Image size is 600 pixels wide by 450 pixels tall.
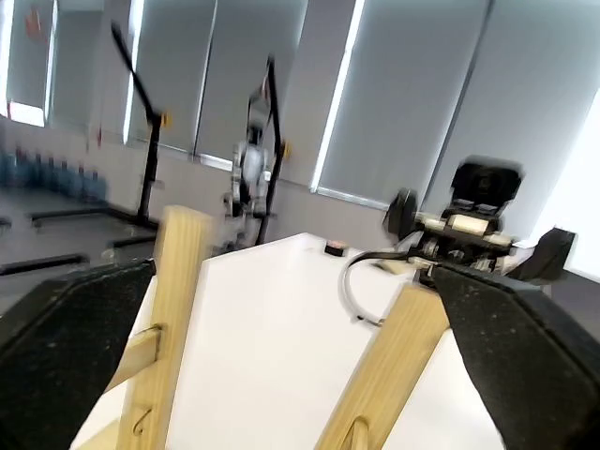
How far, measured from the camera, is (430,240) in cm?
22.6

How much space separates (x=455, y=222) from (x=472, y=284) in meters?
0.168

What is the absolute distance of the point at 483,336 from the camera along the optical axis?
0.234 ft

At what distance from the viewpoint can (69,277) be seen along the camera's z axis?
67 millimetres

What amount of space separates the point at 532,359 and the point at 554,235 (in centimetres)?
19.6

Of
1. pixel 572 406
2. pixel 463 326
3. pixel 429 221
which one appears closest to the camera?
pixel 572 406

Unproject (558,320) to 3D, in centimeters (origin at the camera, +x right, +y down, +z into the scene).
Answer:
(5.3, 1.5, 5.8)

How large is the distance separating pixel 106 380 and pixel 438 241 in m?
0.223

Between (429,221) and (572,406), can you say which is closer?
(572,406)

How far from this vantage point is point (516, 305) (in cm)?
6.3

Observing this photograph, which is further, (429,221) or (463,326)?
(429,221)

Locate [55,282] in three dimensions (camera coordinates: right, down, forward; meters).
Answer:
(-0.055, 0.008, 0.064)

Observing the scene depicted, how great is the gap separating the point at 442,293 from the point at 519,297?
0.084ft

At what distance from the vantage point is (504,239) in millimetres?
213

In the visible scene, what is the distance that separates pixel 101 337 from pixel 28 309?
2.0cm

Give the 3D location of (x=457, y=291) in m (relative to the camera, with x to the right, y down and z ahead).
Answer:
(0.045, 0.013, 0.082)

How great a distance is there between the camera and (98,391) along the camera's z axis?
0.239 ft

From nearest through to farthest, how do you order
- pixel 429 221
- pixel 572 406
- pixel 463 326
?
pixel 572 406 < pixel 463 326 < pixel 429 221

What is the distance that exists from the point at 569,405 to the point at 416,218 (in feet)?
0.614

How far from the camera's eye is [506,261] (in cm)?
21.3

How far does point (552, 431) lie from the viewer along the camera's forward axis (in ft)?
0.169

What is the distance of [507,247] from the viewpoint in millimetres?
210

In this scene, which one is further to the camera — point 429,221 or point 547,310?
point 429,221
